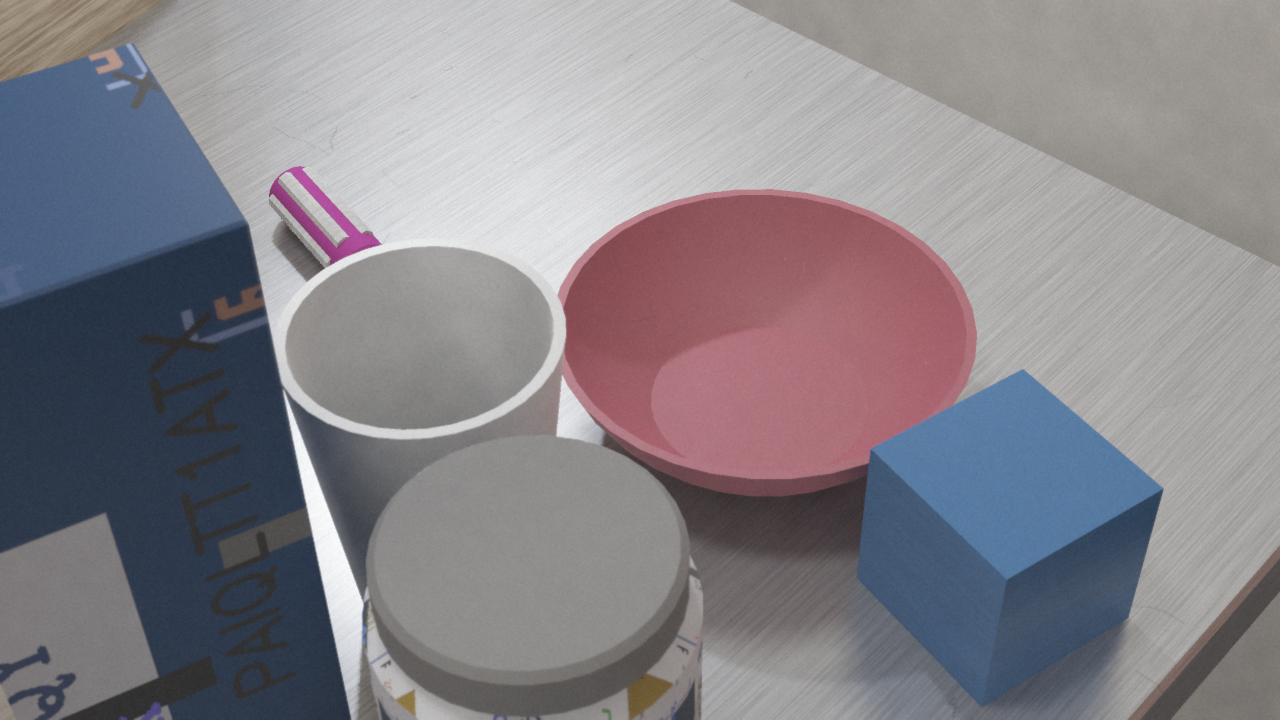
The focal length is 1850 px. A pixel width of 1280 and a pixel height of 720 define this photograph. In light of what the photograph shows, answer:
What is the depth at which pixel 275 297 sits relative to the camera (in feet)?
2.020

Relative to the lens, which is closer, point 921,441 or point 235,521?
point 235,521

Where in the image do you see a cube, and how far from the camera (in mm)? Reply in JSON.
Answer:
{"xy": [1004, 534], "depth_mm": 467}

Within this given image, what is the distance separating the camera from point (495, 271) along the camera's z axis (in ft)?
1.571

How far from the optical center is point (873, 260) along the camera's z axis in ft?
1.922

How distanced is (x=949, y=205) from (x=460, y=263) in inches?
8.96

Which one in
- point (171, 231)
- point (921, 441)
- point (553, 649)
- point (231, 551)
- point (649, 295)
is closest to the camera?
point (171, 231)

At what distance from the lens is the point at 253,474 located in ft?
1.278

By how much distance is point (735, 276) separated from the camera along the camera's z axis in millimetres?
598

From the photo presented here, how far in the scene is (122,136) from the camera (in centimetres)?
36.7

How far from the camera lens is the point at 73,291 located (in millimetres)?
338

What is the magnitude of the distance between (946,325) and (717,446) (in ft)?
0.257

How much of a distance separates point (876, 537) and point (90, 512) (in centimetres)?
22.1

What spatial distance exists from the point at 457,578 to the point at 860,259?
239mm

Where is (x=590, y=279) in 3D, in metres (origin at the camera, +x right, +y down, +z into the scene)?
(-0.015, -0.025, 0.572)

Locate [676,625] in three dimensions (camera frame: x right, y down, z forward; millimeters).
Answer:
(8, 56, 392)

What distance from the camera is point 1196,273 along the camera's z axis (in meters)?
0.619

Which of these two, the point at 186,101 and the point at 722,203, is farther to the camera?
the point at 186,101
